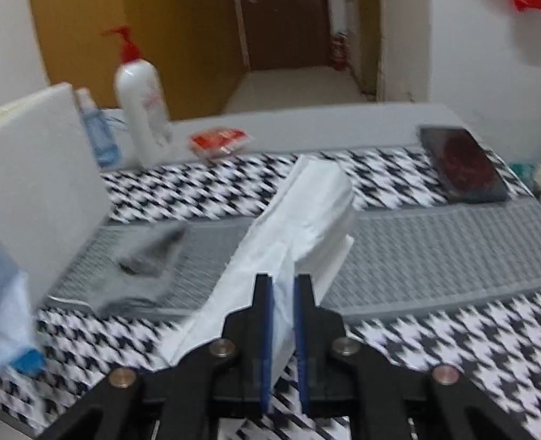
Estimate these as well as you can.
distance point (353,36) and point (198,122)
Answer in centimeters. Digits only.
288
Estimate the distance between the camera and point (440,184). Answer in centimeters. Digits only.
32
Which is nearer to the camera, would you say: point (265,9) or point (353,36)?
point (353,36)
How far does point (319,24) lie from the point of view of this shot? Answer in centimeters. Digits only.
322
Which is farther out, point (64,63) or point (198,122)?
point (64,63)
Give me the depth of point (195,286). Answer in centimeters. Digits only.
26
Please give distance of point (265,9) from point (195,286). Answer in centimeters. Digits only.
380
